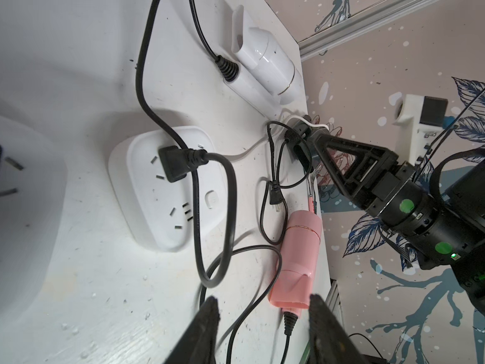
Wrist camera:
which direction should the robot hand go, and how much, to face the black plug at (181, 161) straight on
In cm, please. Positive means right and down.
=> -6.4, -2.7
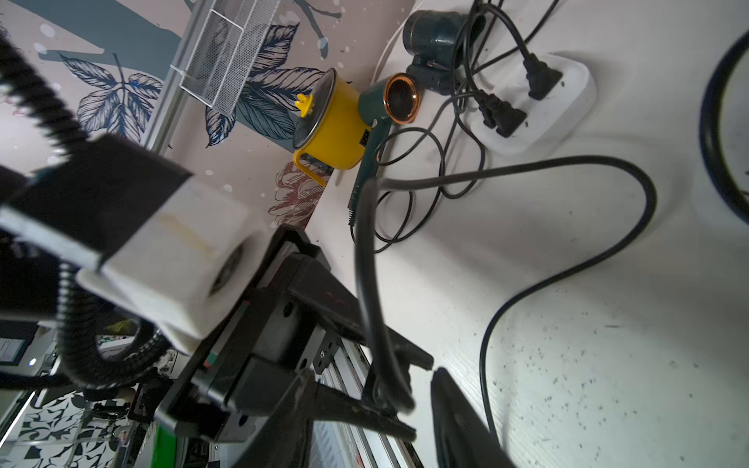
which direction should the robot hand go, and how much, to face the white power strip at (555, 114) straight on
In cm, please. Count right and down as positive.
=> 16.7, -6.9
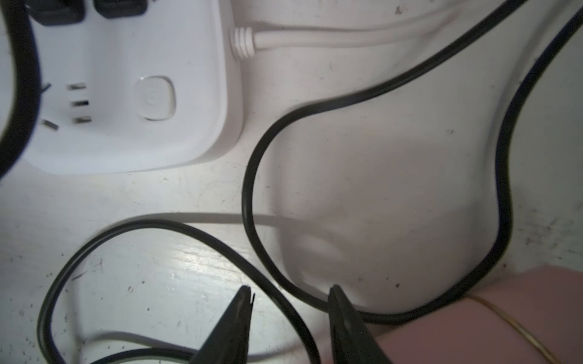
which direction should the robot hand go, and how much, to face the white power strip at (142, 106) straight on
In cm, please. Count right and down as positive.
=> -6.1, -7.5
